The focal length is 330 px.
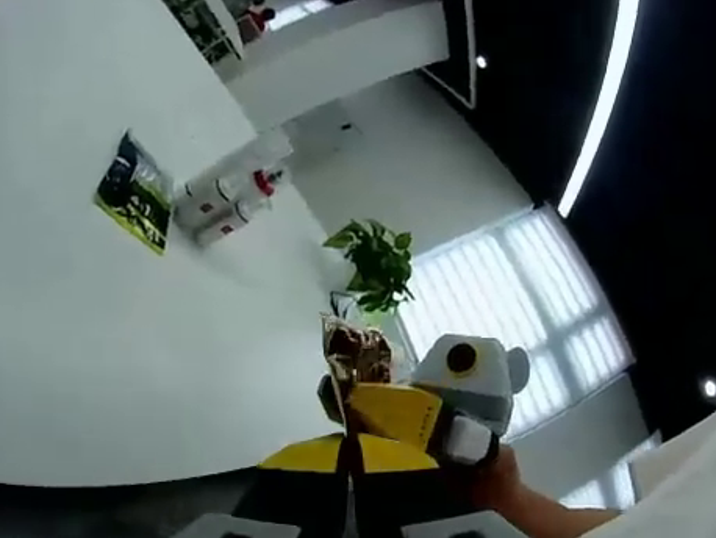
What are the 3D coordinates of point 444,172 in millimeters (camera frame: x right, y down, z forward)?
(845, -936, 3050)

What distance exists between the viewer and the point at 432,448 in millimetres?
143

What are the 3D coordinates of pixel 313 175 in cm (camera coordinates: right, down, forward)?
(-45.1, -95.5, 328.0)

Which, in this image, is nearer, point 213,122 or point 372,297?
point 213,122

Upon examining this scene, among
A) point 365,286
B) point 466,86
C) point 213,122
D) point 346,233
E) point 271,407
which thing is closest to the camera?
point 271,407

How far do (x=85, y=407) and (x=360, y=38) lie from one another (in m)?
3.067

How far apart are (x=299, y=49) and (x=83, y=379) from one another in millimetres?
2884

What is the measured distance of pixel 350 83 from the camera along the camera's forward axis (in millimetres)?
2755

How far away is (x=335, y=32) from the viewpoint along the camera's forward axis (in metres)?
2.257

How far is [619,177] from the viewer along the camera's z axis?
6.114ft

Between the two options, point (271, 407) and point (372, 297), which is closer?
point (271, 407)

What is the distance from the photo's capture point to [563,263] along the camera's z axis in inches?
101.32

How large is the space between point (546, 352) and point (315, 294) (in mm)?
2232

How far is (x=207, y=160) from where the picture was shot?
1.953 feet

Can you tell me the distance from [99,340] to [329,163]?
130.23 inches

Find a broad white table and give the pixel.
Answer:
(17, 293)

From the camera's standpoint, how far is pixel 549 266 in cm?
259.6

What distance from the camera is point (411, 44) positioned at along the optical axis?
2541 mm
